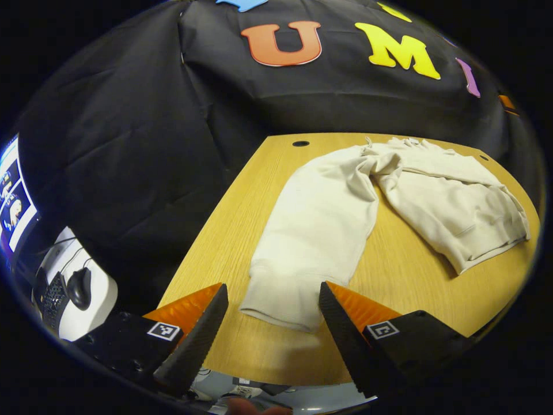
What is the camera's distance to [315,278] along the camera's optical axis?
0.164 metres

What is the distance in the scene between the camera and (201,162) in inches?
26.11

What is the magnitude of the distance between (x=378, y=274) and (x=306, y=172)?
24.5 cm

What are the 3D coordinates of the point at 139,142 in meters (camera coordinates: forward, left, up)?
(0.440, 0.443, 0.242)

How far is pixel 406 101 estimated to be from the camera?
0.451 m

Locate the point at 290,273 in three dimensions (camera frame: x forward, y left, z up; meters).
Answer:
(0.175, -0.014, -0.076)

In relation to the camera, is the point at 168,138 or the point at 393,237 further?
the point at 168,138

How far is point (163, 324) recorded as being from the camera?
6.2cm

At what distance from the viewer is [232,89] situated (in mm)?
555

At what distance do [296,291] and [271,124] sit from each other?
2.231 feet

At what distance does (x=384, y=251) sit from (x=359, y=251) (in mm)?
32

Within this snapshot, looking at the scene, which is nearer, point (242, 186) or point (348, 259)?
point (348, 259)

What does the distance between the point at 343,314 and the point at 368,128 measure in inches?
28.22

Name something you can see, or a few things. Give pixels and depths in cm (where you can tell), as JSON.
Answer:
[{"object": "cuff", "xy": [280, 308], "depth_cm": 14.2}, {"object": "cream long-sleeved garment", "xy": [450, 199]}, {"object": "white side desk", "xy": [102, 297]}, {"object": "wooden table", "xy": [416, 288], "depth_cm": 12.9}, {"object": "mouse", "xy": [80, 287]}]

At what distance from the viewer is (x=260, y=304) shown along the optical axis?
0.148 m

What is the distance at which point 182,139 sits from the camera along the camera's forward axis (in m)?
0.570

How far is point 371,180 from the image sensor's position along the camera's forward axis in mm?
292

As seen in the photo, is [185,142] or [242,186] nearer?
[242,186]
